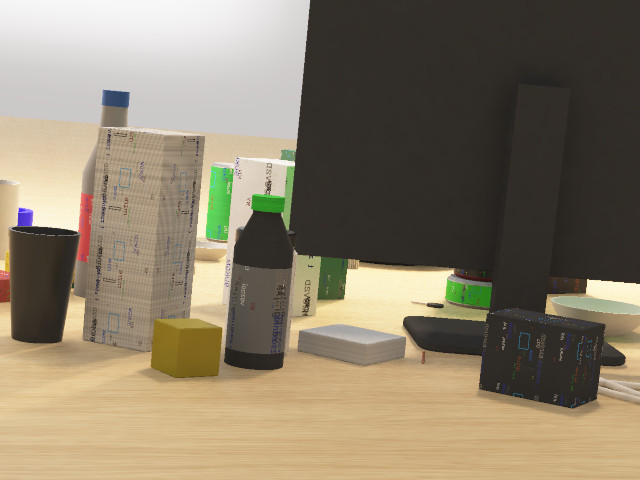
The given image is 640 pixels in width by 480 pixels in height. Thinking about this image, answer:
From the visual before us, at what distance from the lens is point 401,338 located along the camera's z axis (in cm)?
140.9

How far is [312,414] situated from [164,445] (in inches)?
6.72

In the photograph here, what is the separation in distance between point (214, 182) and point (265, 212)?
955 millimetres

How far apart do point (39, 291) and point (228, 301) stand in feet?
0.58

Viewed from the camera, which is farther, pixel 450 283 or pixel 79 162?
pixel 79 162

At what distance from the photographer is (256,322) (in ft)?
4.22

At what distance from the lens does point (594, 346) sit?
127.8 cm

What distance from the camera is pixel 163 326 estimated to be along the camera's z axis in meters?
1.24

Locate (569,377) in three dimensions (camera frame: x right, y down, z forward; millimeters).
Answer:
(218, 120, 1254)

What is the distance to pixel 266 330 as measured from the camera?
1.29m

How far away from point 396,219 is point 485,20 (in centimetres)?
22.9

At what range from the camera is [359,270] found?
206.3cm

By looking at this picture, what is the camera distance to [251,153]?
4.94 meters

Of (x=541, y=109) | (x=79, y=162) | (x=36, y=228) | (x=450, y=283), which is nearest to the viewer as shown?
(x=36, y=228)

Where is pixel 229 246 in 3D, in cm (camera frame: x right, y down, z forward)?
(-10.3, 0.7, 163.3)

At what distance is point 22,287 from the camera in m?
1.31

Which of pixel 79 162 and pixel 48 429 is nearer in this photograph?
pixel 48 429
